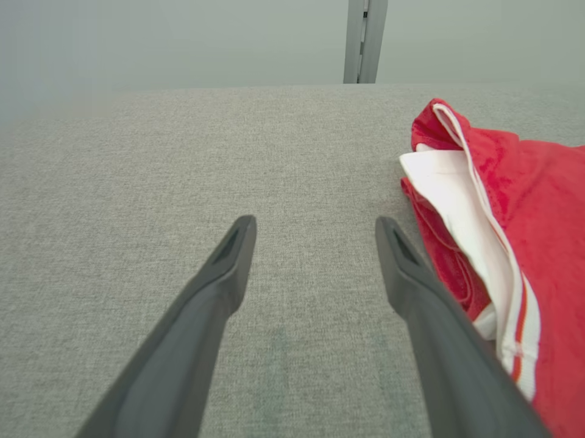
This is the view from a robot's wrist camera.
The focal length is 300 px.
[request] Quick one: depth of the surface at 282,121 in inches? Number only.
[reply] 11.3
[request] Is the surface at 498,222 located more distant from the camera compared to the surface at 308,138? Return a boolean.
[reply] false
[request] From the surface at 308,138, how far is the surface at 456,98 in inches? Number only.
[reply] 7.4
[request] What's the depth of the surface at 456,98 in this frame in inches? Number only.
[reply] 12.5
[request] Tell me how far into the scene the surface at 317,132 sits, measured from the camera. (Unit: inches) Number only.
[reply] 10.6
[request] Nearer to camera: the surface at 17,156, or the surface at 214,221?
[reply] surface at 214,221
